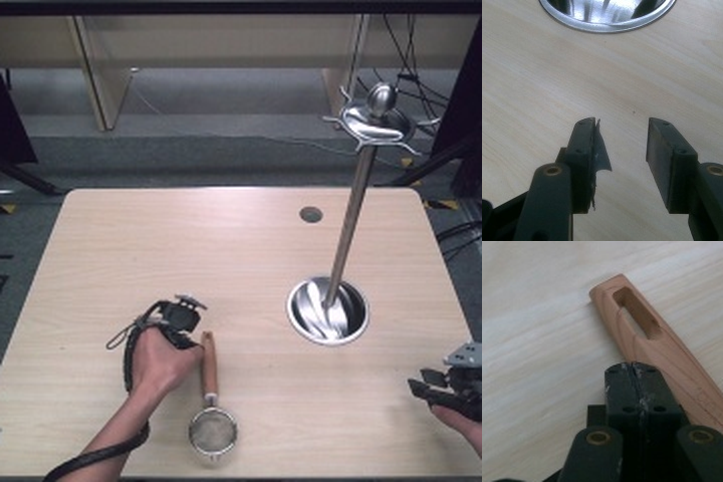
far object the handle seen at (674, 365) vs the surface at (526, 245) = The surface at (526, 245)
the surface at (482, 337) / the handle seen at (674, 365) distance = 7 centimetres
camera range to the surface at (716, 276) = 12 centimetres
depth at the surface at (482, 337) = 11 centimetres
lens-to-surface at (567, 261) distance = 12 centimetres
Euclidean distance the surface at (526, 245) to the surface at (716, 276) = 8 centimetres
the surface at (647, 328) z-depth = 11 centimetres
